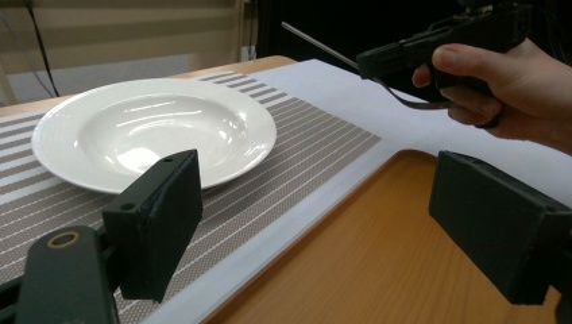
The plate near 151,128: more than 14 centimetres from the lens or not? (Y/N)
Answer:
Y
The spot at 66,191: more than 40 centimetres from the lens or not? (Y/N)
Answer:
N
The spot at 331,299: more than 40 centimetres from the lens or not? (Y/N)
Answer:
N
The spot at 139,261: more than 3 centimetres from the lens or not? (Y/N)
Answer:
Y
